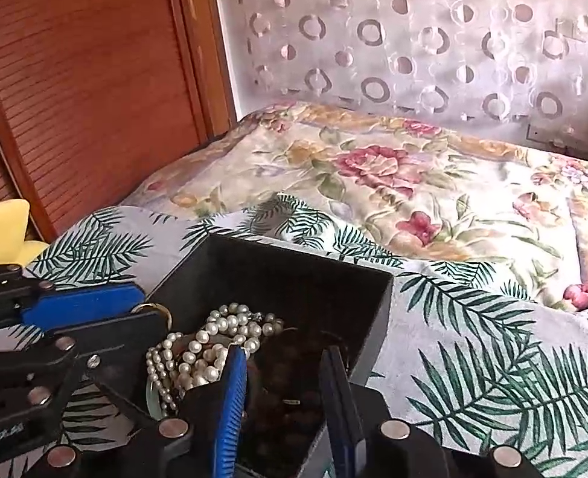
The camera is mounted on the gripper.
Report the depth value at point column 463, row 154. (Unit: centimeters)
approx. 107.2 centimeters

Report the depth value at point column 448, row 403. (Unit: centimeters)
approx. 19.0 centimeters

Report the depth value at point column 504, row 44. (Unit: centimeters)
approx. 142.2 centimeters

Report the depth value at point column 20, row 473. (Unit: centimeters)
approx. 16.4 centimeters

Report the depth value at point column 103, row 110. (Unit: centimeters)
approx. 92.0 centimeters

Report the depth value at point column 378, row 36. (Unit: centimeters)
approx. 170.3 centimeters

